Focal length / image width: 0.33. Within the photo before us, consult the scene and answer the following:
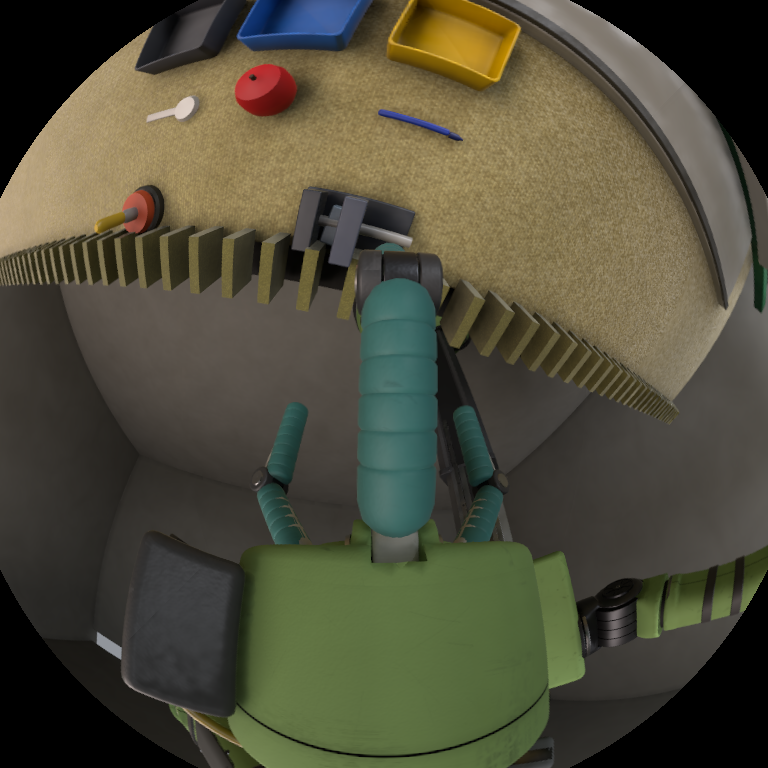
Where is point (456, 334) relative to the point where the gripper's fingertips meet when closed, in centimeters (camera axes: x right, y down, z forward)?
(9.9, -6.2, 20.6)

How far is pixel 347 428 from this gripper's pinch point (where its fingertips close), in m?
1.81

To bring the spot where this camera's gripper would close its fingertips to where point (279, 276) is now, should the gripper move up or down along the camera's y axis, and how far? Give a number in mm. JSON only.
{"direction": "up", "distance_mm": 139}

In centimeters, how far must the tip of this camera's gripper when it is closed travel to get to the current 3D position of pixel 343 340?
127.8

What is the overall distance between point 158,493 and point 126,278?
3.42 m

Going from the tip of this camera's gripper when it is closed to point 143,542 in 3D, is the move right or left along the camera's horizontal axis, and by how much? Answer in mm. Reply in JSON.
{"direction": "left", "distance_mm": 42}

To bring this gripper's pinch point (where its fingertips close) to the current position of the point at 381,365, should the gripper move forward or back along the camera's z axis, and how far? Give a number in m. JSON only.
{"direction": "back", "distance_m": 0.091}

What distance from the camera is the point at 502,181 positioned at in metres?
0.24

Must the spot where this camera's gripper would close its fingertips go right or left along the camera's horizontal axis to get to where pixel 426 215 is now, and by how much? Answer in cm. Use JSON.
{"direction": "right", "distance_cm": 5.6}

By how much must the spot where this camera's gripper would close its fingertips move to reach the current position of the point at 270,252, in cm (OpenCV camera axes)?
(-12.9, -14.4, 11.7)

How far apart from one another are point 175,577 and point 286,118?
1.312ft

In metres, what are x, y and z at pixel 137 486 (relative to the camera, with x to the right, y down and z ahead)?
(-3.151, 1.310, 2.008)

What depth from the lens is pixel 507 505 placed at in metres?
2.48

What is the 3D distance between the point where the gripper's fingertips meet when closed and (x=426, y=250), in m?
0.27

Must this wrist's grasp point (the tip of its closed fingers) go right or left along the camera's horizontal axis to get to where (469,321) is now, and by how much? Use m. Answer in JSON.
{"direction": "right", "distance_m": 0.115}

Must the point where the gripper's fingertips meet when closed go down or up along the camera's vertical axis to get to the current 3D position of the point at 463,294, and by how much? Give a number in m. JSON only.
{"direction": "up", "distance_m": 0.118}

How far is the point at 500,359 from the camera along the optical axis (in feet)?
4.92

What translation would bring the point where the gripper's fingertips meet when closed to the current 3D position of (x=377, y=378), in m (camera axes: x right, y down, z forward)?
(-0.001, 0.005, -0.091)

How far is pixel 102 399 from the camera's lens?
1.55 metres

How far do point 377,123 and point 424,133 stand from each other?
0.06 meters
